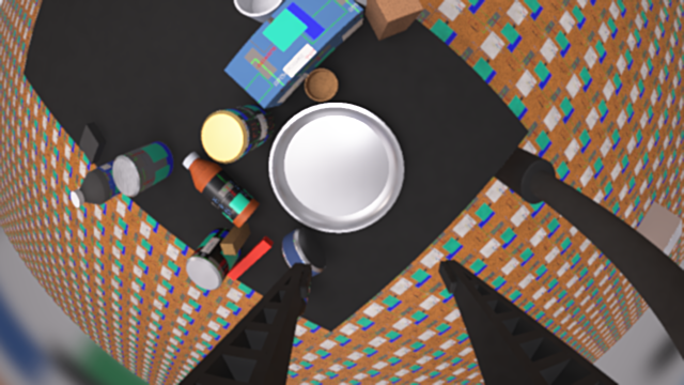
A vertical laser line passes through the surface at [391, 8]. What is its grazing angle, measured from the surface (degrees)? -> 90
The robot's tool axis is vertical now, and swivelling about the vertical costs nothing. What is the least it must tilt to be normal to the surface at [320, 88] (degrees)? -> 0
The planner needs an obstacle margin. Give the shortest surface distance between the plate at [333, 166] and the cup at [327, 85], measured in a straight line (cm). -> 0.6
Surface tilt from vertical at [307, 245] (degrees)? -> 0
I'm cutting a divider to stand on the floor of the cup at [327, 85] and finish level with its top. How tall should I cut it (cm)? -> 2.6
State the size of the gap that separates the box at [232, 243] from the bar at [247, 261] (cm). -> 2.5
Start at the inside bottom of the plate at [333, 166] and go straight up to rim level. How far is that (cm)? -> 1.8
